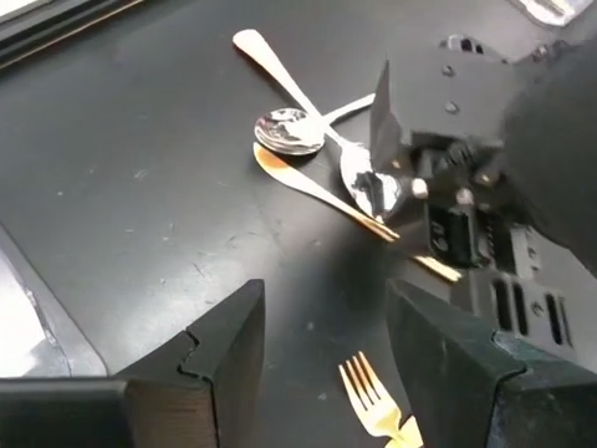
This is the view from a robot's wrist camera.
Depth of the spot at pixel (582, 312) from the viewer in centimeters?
30.9 cm
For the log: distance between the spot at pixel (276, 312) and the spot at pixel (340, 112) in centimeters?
16.5 cm
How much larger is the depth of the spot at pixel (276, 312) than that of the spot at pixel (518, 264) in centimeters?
8.8 cm
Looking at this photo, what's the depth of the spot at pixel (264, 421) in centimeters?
24.0 cm
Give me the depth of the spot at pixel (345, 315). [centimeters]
27.3 cm
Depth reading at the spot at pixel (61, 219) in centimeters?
25.8 cm
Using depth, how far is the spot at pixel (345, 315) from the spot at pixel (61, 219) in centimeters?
19.7 cm
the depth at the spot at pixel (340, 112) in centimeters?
32.3 cm
